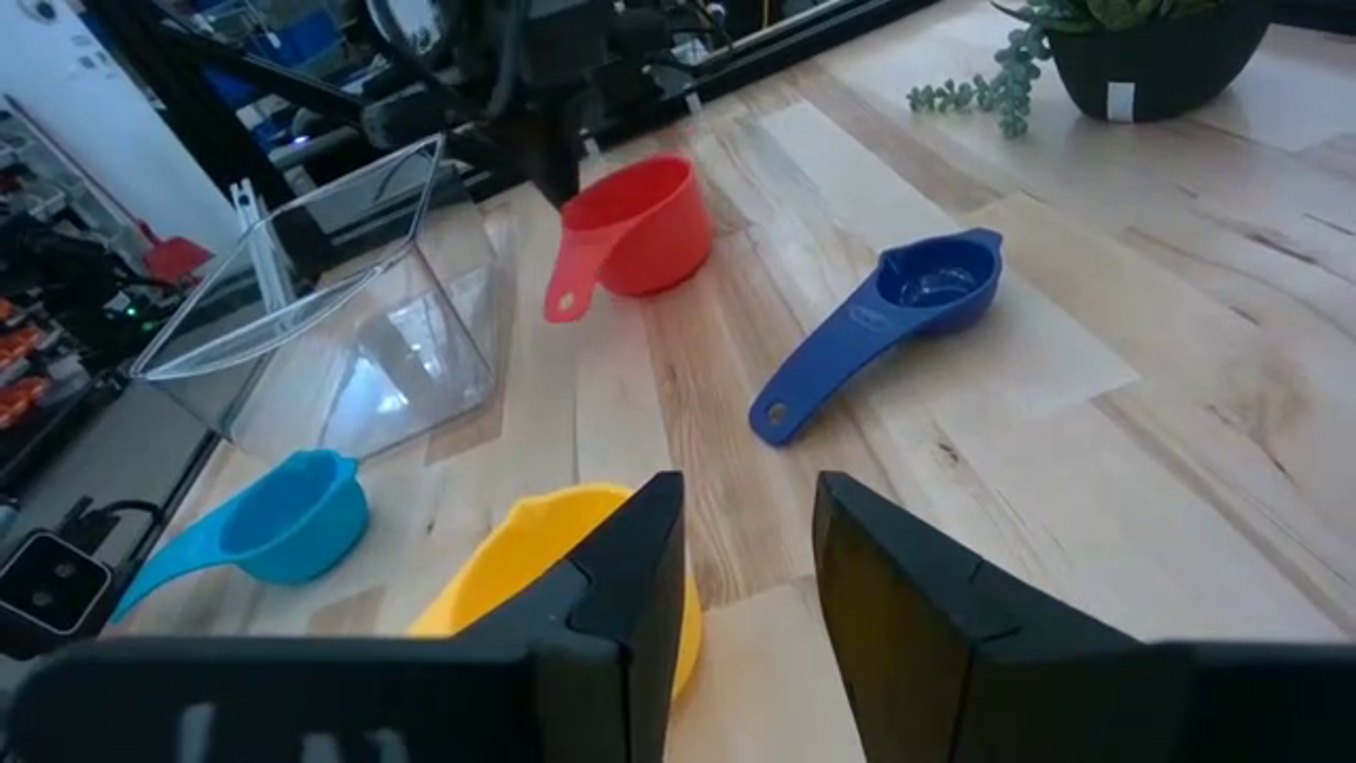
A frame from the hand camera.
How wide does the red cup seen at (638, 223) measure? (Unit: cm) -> I'd estimate 9.2 cm.
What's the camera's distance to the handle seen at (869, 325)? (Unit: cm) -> 28.9 cm or so.
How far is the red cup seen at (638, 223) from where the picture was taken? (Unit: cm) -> Estimated at 38.7 cm.
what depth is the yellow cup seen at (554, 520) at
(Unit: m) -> Approximately 0.240 m.
